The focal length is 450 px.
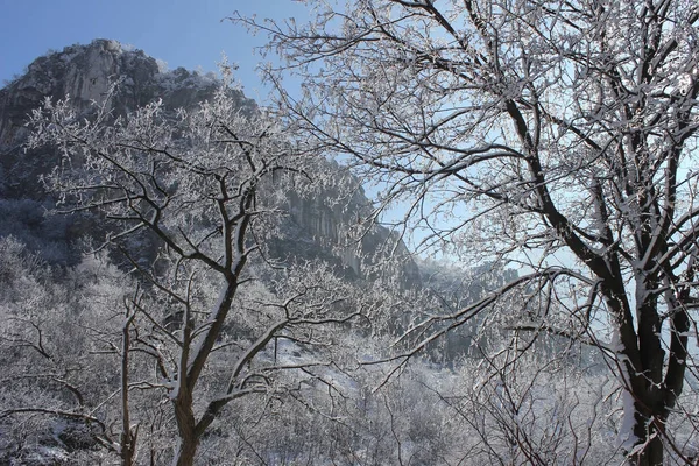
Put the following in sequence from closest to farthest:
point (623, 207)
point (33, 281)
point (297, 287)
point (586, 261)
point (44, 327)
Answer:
point (623, 207), point (586, 261), point (297, 287), point (44, 327), point (33, 281)

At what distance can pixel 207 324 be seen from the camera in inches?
241

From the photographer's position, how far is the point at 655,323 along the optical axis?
136 inches

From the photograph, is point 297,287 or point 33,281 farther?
point 33,281

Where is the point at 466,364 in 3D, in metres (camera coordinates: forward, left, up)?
(4.16, -1.08, -1.21)

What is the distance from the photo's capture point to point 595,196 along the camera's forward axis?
140 inches

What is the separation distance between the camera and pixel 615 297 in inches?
141

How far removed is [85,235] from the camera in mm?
44156

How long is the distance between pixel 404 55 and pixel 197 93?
69.8 metres

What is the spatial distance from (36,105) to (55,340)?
150 ft

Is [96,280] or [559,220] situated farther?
[96,280]

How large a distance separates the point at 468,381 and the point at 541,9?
3.00 meters

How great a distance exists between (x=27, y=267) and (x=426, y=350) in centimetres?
4076

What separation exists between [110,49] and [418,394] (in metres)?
62.0

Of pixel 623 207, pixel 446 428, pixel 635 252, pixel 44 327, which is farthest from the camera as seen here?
pixel 44 327

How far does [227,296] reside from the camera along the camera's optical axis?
6.57 metres

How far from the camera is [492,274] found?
14.7 feet

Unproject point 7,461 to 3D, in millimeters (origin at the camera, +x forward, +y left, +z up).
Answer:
(15391, 11706, -7838)

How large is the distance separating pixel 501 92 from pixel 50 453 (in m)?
20.0

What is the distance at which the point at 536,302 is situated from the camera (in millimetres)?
4367

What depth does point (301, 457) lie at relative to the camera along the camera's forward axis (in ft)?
78.7

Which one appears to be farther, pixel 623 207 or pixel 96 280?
pixel 96 280

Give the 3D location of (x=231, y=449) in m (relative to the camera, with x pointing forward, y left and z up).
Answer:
(19.66, 5.17, -9.45)
